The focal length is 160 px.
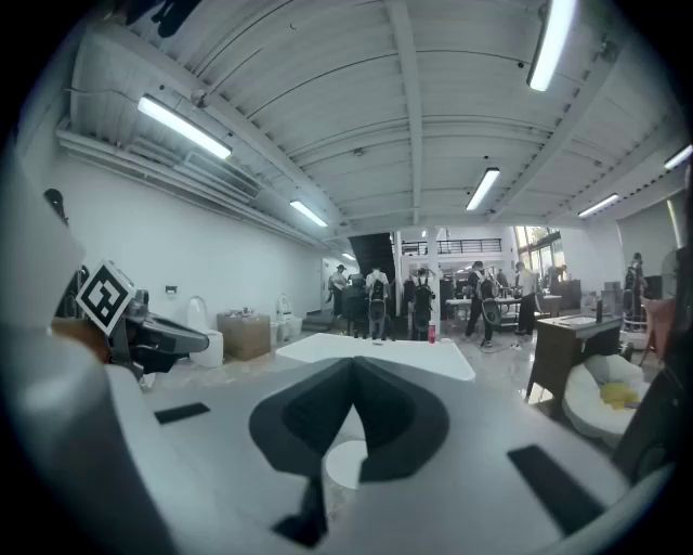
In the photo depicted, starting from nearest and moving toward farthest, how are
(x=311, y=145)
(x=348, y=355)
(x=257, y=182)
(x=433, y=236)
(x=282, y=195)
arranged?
(x=348, y=355) < (x=311, y=145) < (x=257, y=182) < (x=282, y=195) < (x=433, y=236)

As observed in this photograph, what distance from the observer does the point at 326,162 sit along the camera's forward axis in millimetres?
2030

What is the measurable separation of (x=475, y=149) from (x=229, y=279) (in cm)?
447.1

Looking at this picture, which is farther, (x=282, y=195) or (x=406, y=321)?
(x=406, y=321)

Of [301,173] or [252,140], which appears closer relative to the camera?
[252,140]

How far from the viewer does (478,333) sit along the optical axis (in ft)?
9.93

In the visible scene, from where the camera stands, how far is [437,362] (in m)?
0.99

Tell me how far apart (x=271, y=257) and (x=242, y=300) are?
125.8 cm

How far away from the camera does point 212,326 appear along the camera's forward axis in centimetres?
225.8

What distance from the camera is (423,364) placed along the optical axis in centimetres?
99.4

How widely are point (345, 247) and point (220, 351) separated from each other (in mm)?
4658

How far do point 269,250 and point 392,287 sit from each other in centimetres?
321.4

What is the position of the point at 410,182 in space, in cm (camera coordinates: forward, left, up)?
(248.8, -97.7, 158.2)

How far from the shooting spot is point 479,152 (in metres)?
1.55

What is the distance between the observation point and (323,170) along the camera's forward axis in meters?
2.21

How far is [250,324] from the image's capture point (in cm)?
216.6

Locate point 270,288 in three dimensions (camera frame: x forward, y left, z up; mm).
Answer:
(3601, 1971, -321)

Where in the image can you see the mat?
(344, 465)
